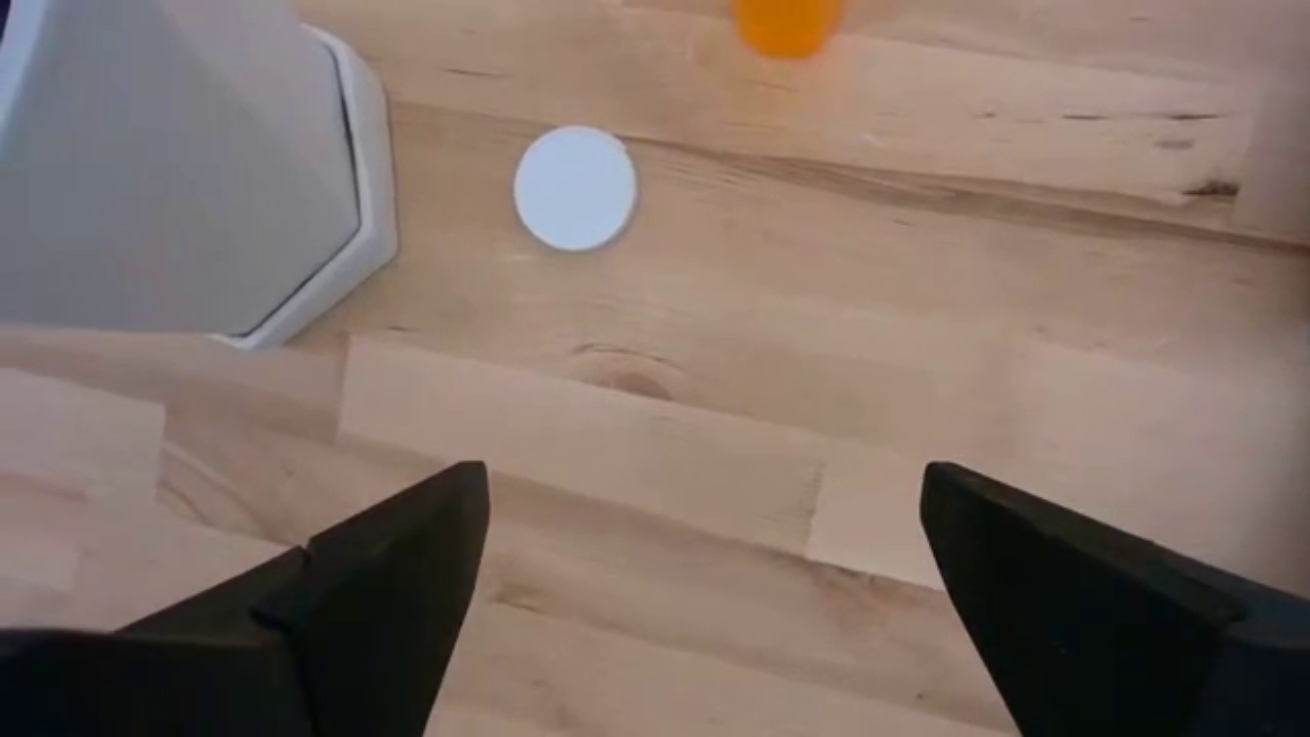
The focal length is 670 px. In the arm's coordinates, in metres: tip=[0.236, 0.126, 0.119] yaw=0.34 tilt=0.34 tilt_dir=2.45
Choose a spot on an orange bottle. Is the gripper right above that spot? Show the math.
Orange bottle: at (789, 33)
Where the gripper would land: (746, 397)
Offset right in the image ≈ 0.014 m
Offset up in the image ≈ 0.122 m
Image right, in the arm's axes = (cos(yaw), sin(yaw)) = (cos(0.34), sin(0.34)) = (0.943, 0.333)
Image up, in the arm's axes = (-sin(yaw), cos(yaw)) = (-0.333, 0.943)
Move = offset right × image right + offset up × image up = 0.014 × (0.943, 0.333) + 0.122 × (-0.333, 0.943) = (-0.027, 0.120) m
New position = tip + move = (0.236, 0.126) + (-0.027, 0.120) = (0.209, 0.246) m
Length of the move = √((-0.027)² + 0.120²) = 0.123 m
Lined up (within 0.02 m)? 0.123 ≥ 0.02, so no
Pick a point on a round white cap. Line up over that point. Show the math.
Round white cap: at (576, 181)
Where the gripper would land: (746, 397)
Offset right in the image ≈ -0.062 m
Offset up in the image ≈ 0.078 m
Image right, in the arm's axes = (cos(yaw), sin(yaw)) = (cos(0.34), sin(0.34)) = (0.943, 0.333)
Image up, in the arm's axes = (-sin(yaw), cos(yaw)) = (-0.333, 0.943)
Move = offset right × image right + offset up × image up = -0.062 × (0.943, 0.333) + 0.078 × (-0.333, 0.943) = (-0.084, 0.053) m
New position = tip + move = (0.236, 0.126) + (-0.084, 0.053) = (0.152, 0.179) m
Length of the move = √((-0.084)² + 0.053²) = 0.099 m
Lined up before moving (within 0.02 m)? 0.099 ≥ 0.02, so no
